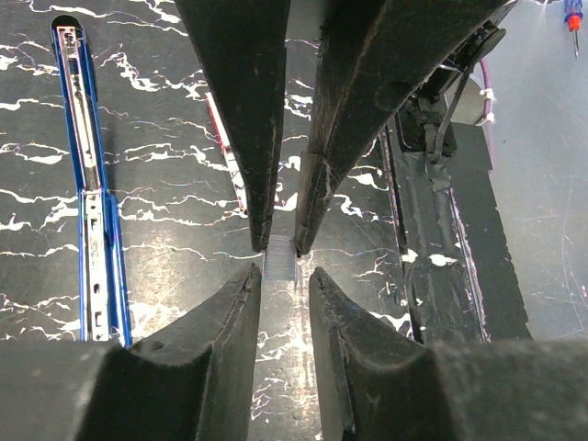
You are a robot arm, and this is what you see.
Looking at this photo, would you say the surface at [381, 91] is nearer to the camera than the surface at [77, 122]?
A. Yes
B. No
A

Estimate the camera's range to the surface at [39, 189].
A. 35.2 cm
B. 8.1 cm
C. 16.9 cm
A

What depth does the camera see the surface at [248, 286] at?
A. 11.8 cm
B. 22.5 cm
A

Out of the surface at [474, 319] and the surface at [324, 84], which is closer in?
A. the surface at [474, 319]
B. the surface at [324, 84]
B

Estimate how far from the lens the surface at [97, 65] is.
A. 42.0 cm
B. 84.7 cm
A

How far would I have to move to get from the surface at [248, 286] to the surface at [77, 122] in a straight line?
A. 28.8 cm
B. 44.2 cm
A

